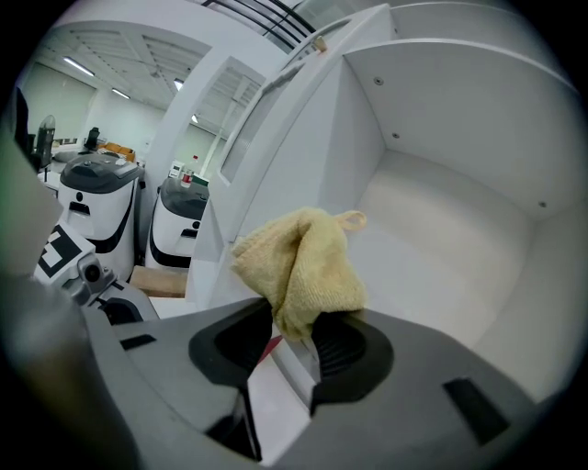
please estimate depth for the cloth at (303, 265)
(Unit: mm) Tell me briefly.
The range from the camera to the cloth at (303, 265) is 79 mm.
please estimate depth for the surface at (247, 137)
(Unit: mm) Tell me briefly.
The range from the camera to the surface at (247, 137) is 251 mm.
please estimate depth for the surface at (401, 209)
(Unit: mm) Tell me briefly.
The range from the camera to the surface at (401, 209) is 245 mm.
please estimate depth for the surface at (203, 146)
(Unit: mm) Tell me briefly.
The range from the camera to the surface at (203, 146) is 3871 mm.
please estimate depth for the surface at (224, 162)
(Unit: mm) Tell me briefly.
The range from the camera to the surface at (224, 162) is 305 mm.
